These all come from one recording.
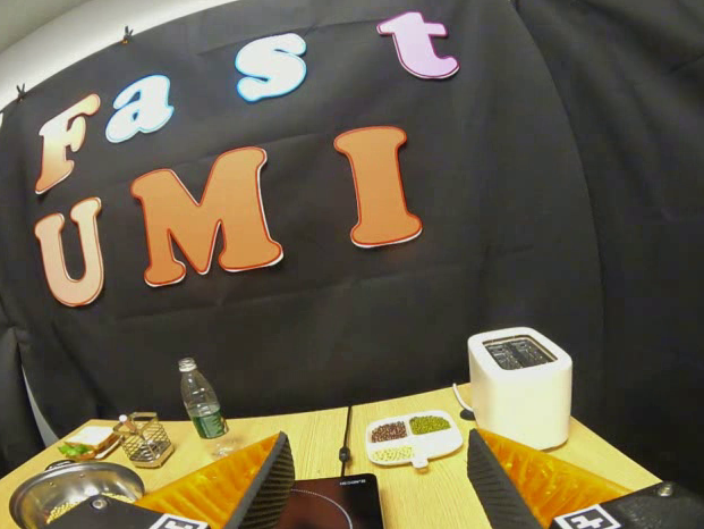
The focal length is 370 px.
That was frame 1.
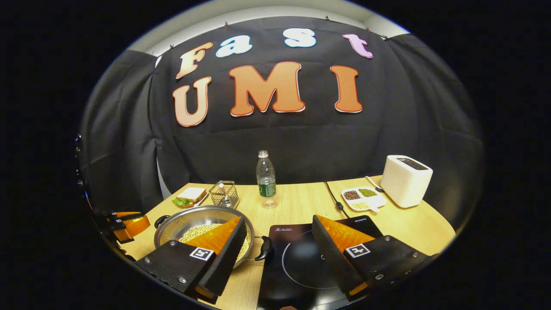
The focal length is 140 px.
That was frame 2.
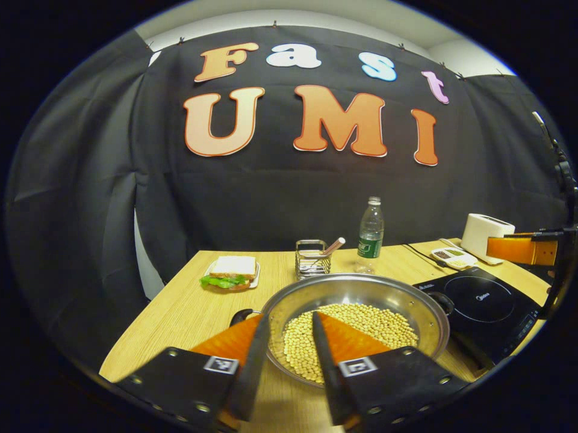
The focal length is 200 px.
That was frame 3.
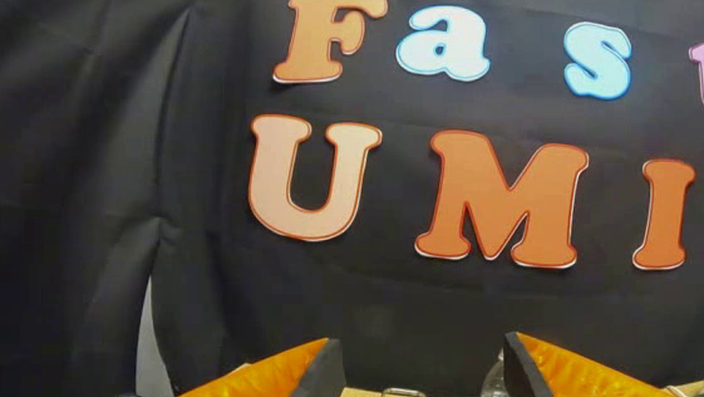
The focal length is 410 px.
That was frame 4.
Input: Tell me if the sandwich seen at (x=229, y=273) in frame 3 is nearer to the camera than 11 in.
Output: no
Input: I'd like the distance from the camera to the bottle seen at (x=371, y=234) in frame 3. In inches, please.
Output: 17.9
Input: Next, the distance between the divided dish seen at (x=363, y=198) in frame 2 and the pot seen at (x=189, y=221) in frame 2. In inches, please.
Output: 25.1
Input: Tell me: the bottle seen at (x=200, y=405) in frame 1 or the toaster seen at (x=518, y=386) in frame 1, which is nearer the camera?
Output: toaster
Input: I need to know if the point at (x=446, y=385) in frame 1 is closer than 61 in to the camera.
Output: yes
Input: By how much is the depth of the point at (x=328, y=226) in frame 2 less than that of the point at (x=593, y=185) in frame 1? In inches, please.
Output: 27.6
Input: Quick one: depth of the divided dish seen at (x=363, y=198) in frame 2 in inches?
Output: 17.5
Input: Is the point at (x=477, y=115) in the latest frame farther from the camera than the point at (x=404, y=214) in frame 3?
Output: yes
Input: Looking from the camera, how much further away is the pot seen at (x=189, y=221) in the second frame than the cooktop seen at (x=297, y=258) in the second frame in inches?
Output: 4.9
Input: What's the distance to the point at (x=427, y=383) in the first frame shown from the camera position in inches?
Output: 34.7
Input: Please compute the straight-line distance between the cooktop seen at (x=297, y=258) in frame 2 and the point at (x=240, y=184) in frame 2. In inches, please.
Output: 26.5
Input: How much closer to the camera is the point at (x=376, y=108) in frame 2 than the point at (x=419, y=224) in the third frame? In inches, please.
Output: 6.0
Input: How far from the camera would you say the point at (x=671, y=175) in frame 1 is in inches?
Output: 21.6
